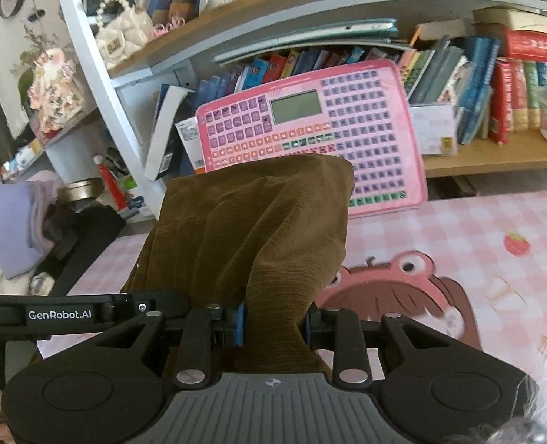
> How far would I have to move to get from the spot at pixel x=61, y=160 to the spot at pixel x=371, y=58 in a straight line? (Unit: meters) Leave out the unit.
0.829
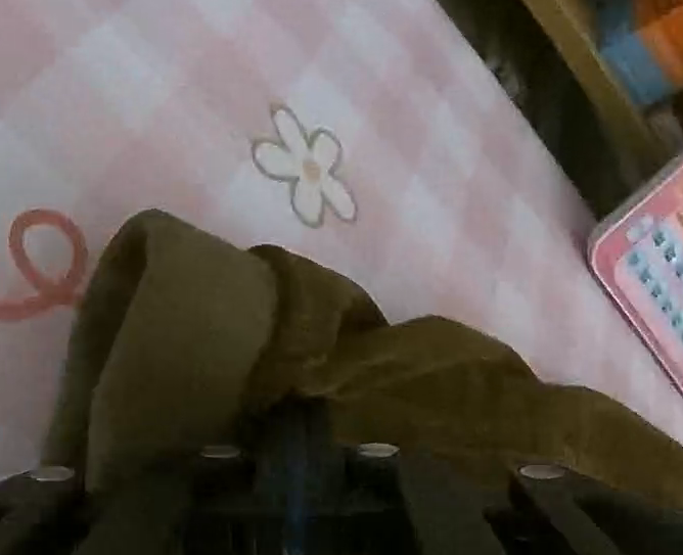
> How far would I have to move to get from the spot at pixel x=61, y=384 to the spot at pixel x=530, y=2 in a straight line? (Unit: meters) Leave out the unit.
0.286
